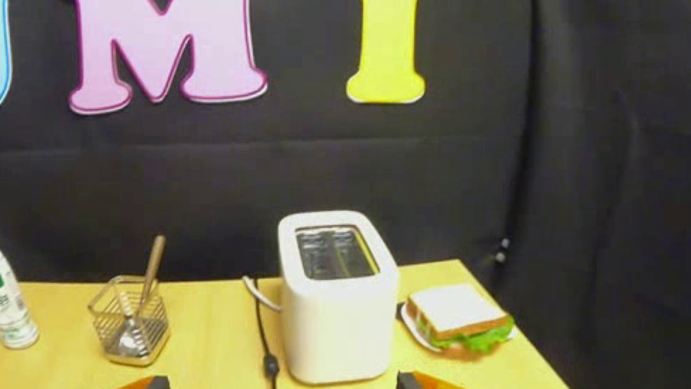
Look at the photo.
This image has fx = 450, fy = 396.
### need width of the white toaster
Answer in centimeters. No need to be exact. Return JSON.
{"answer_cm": 13}

### Could you estimate how far the white toaster is from the camera (centimeters)? No need to be exact. Return JSON.
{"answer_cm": 47}

